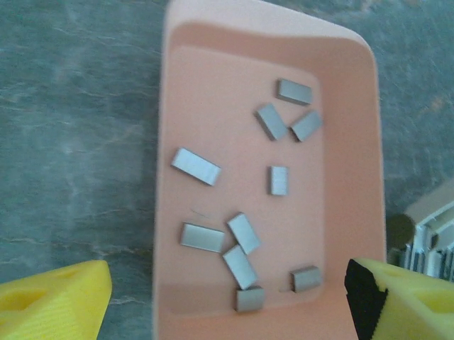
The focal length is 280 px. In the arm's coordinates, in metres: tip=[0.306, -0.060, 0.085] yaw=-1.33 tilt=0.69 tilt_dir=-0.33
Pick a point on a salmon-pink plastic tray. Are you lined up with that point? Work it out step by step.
Salmon-pink plastic tray: at (229, 49)
Going straight down, the gripper lands at: (177, 245)
Gap right in the image ≈ 0.032 m
Gap up in the image ≈ 0.123 m
Image right, in the arm's axes = (cos(yaw), sin(yaw)) = (cos(-1.33), sin(-1.33)) = (0.238, -0.971)
Image up, in the arm's axes = (-sin(yaw), cos(yaw)) = (0.971, 0.238)
Move = gap right * image right + gap up * image up = 0.032 * (0.238, -0.971) + 0.123 * (0.971, 0.238) = (0.127, -0.002) m
Target = tip + move = (0.306, -0.060) + (0.127, -0.002) = (0.433, -0.062) m
Distance to move = sqrt(0.127^2 + (-0.002)^2) = 0.127 m
Lined up (within 0.02 m)? 0.127 >= 0.02, so no
